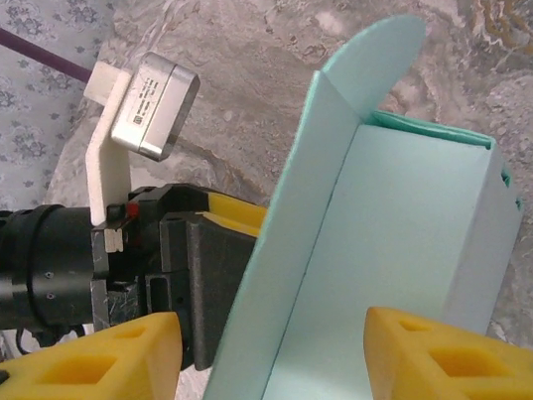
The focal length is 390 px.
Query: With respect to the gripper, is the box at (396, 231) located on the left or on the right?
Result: That's right.
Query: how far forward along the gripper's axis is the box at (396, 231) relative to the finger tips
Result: Estimated 2.1 centimetres.
